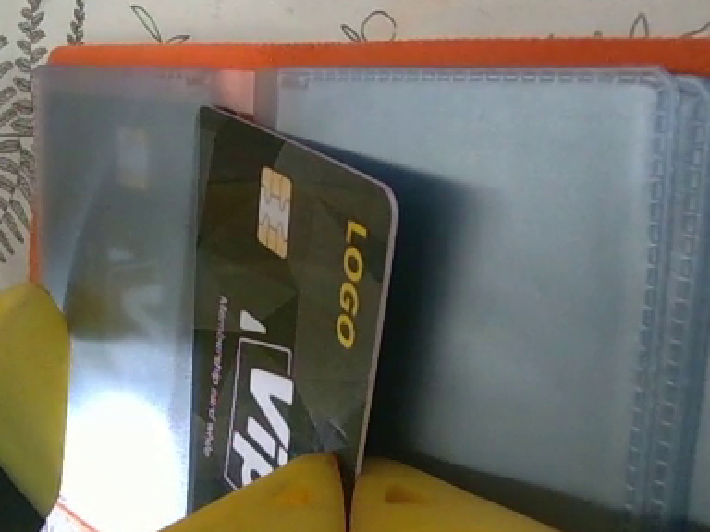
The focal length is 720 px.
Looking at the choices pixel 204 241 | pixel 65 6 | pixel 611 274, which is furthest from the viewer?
pixel 65 6

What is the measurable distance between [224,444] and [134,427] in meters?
0.031

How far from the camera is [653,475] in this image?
0.075 meters

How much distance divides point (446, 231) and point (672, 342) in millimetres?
27

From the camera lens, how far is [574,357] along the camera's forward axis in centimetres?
7.9

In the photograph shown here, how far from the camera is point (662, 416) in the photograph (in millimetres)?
74

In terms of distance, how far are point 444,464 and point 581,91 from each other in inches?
1.87

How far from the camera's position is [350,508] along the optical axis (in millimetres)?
80

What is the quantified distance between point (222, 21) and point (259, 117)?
0.026m

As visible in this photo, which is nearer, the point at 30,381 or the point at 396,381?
the point at 396,381

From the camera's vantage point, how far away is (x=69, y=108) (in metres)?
0.137

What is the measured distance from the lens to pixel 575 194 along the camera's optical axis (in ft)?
0.248

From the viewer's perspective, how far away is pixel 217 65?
0.369 ft

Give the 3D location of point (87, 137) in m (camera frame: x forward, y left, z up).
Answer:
(0.135, 0.051, 0.024)

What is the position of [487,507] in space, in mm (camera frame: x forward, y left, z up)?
(78, -14, -25)

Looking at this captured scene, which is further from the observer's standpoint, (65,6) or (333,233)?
(65,6)

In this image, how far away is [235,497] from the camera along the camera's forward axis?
0.265 ft
